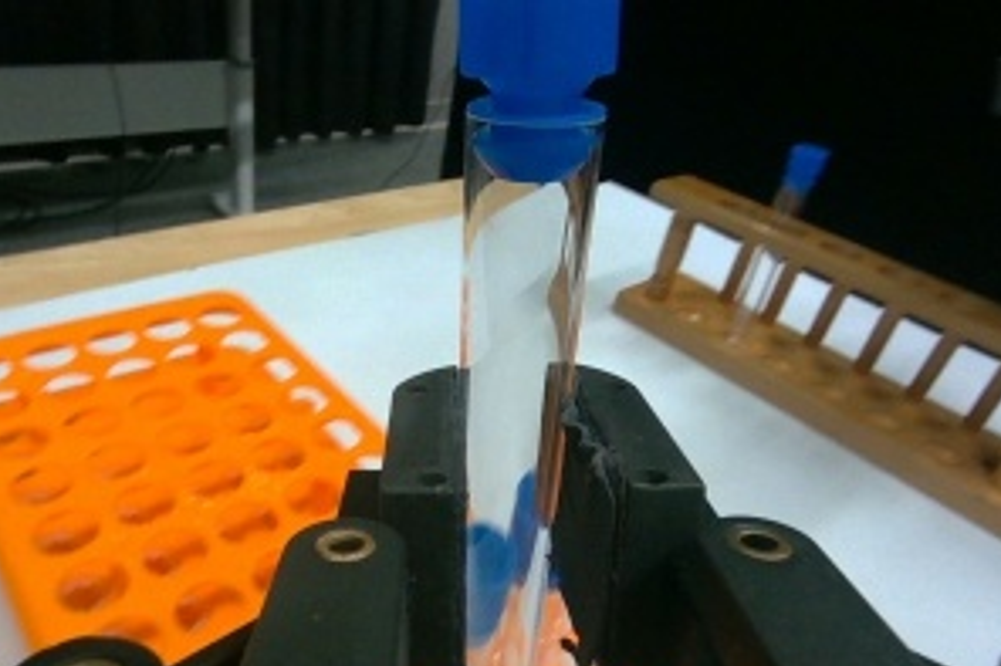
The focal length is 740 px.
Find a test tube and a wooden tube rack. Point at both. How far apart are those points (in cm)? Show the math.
Test tube: at (532, 160), depth ≈ 6.5 cm
Wooden tube rack: at (989, 474), depth ≈ 35.5 cm
Gap in the image plane ≈ 26.5 cm
Depth gap = 35.5 - 6.5 = 29.0 cm
Total distance = √(gap in the image plane² + depth gap²) = √(26.5² + 29.0²) = 39.3 cm
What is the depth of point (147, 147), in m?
2.09
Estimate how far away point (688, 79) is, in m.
1.14
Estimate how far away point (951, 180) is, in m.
0.83
